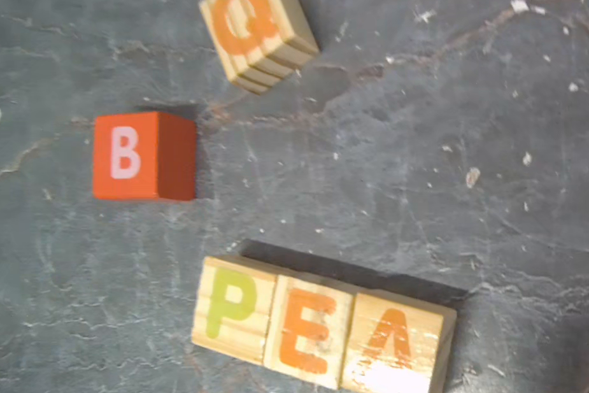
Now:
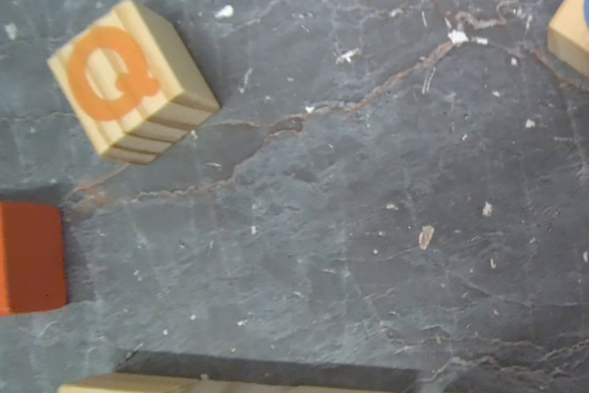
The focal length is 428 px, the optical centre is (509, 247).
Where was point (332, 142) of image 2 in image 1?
[404, 89]
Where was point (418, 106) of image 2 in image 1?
[479, 63]
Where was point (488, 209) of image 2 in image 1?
[527, 159]
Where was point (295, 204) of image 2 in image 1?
[370, 138]
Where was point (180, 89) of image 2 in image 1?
[292, 33]
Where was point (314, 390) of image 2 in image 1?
[368, 290]
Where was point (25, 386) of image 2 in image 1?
[159, 258]
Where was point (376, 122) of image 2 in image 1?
[442, 75]
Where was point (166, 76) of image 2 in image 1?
[283, 22]
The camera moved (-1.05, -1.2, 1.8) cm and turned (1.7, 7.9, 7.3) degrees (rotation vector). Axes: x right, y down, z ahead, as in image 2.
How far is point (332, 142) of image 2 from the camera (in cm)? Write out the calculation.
In image 1: (404, 89)
Lens distortion: small, but non-square pixels can throw off triangulation
Depth by eye ≈ 12.8 cm
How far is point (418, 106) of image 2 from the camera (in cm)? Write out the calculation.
In image 1: (479, 63)
Lens distortion: small, but non-square pixels can throw off triangulation
Depth by eye ≈ 12.6 cm
